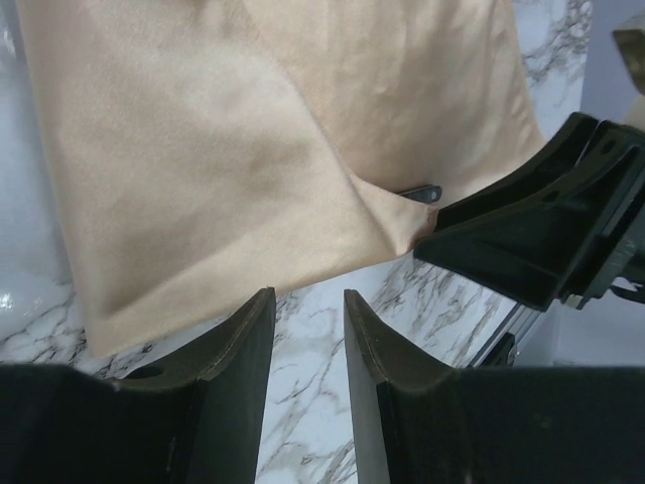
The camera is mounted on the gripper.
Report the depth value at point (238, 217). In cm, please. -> 17.7
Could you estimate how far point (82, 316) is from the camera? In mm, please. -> 152
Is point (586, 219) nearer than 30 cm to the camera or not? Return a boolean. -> True
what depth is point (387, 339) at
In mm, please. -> 94
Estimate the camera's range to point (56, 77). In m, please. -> 0.128
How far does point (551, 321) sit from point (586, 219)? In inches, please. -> 21.1
